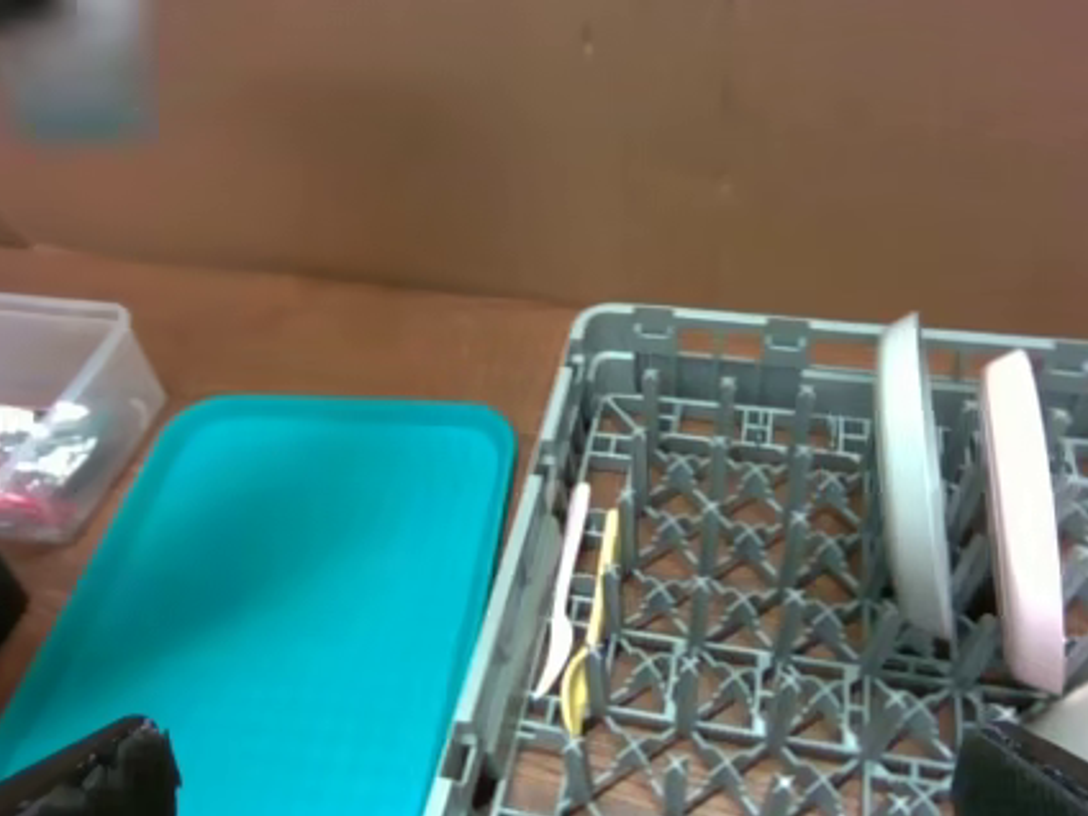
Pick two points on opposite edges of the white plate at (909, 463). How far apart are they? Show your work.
Actual size ≈ 15.6 cm
Opposite edges: (894, 324), (927, 630)
Apparent size = √((927 − 894)² + (630 − 324)²) = 308 px
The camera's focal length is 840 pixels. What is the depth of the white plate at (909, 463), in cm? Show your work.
Depth = focal length × actual size ÷ apparent size = 840 × 15.6 ÷ 308 = 42.5 cm
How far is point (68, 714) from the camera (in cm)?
55.3
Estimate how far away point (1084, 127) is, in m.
0.535
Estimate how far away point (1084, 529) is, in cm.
54.2
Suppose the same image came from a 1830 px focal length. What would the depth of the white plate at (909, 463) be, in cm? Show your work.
Depth = focal length × actual size ÷ apparent size = 1830 × 15.6 ÷ 308 = 92.7 cm
